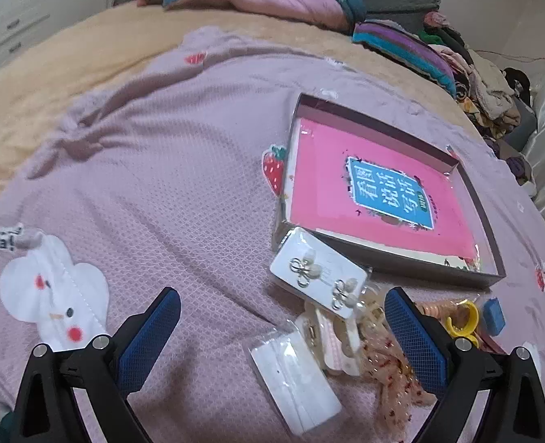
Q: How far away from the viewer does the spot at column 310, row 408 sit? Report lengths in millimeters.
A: approx. 132 mm
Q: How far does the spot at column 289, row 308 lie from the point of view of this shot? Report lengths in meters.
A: approx. 0.180 m
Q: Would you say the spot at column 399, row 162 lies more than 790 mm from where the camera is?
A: no
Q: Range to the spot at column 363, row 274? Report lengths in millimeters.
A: approx. 170 mm
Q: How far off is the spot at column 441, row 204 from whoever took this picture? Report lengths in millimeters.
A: approx. 307 mm
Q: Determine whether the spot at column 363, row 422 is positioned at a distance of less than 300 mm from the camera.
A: yes
